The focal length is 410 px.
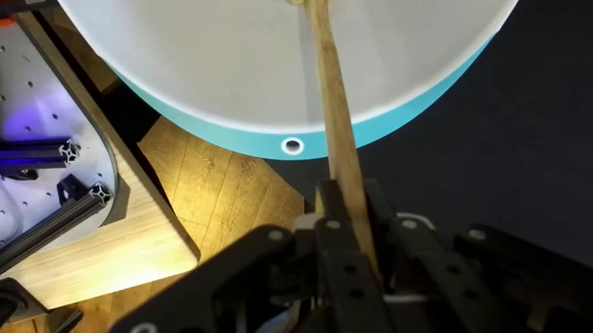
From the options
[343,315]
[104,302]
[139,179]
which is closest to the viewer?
[343,315]

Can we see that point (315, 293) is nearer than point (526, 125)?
Yes

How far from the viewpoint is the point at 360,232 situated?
14.5 centimetres

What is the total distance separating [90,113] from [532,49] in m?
0.444

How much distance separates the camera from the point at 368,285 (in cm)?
9.3

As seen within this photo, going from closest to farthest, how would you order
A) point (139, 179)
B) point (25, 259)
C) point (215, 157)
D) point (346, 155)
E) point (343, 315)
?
point (343, 315) → point (346, 155) → point (139, 179) → point (25, 259) → point (215, 157)

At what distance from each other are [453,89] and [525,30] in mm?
75

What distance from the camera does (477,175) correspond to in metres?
0.459

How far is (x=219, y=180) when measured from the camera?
1.433 meters

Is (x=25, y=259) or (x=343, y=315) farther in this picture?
(x=25, y=259)

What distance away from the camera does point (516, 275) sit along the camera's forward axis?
110mm

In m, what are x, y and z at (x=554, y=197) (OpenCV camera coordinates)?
(0.285, 0.035, 0.468)

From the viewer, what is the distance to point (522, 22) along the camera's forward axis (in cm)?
37.1

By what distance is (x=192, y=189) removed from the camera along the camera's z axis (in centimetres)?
145.8

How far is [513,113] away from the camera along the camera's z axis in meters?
0.418

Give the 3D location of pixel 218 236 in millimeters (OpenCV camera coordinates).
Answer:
(-302, 270, 1565)

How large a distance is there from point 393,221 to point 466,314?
0.170 ft

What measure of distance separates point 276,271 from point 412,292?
3.7 cm

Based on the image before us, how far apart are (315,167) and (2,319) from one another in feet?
1.698

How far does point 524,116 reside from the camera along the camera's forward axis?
1.372ft

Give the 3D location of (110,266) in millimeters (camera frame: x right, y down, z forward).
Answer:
(-260, 140, 560)

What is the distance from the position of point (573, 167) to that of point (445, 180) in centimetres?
12.8

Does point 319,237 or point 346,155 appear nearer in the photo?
point 319,237
